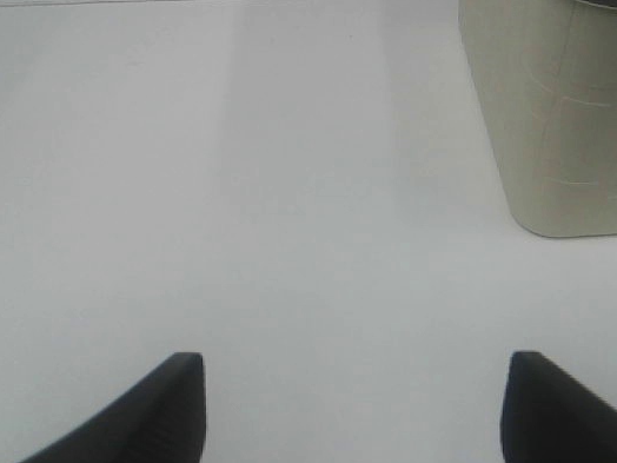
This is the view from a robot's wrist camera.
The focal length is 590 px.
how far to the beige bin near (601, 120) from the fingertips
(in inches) 11.4 inches
